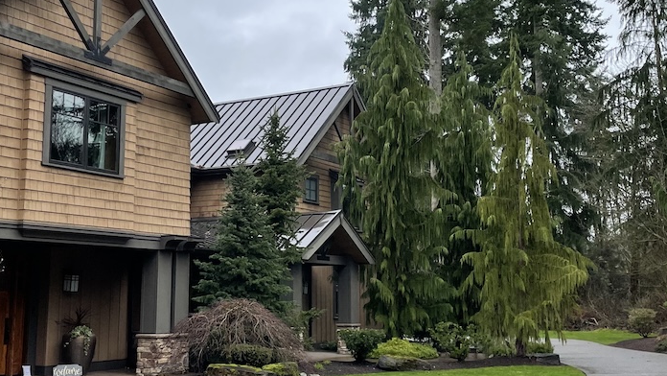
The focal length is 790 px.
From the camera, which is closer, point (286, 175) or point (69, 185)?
point (69, 185)

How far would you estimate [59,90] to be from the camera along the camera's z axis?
13.6 meters

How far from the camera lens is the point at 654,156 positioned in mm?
33465

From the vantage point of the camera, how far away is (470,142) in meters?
21.7

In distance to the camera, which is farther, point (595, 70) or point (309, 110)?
point (595, 70)

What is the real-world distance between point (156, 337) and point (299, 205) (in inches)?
338

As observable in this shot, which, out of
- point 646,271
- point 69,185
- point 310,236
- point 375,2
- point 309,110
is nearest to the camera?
point 69,185

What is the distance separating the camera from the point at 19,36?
1278cm

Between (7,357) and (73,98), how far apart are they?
16.7ft

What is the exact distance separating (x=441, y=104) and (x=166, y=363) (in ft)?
33.3

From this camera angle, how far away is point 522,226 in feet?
63.6

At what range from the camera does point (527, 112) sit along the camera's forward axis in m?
20.2

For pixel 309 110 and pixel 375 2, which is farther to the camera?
pixel 375 2

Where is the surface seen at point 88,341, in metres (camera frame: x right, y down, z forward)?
(-4.75, 2.99, 15.05)

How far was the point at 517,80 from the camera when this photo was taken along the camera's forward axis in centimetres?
1984

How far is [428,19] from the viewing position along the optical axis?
1070 inches

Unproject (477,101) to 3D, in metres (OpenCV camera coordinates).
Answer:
(4.30, -2.61, 24.37)

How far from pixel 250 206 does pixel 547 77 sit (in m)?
20.7

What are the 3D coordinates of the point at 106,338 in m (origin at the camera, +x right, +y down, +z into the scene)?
(-4.75, 3.15, 16.29)

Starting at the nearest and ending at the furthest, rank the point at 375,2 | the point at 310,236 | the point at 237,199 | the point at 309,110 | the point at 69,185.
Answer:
1. the point at 69,185
2. the point at 237,199
3. the point at 310,236
4. the point at 309,110
5. the point at 375,2

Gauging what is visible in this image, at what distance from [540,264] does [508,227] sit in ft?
3.77

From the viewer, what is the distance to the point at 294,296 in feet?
62.4

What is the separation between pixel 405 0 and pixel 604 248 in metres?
17.5
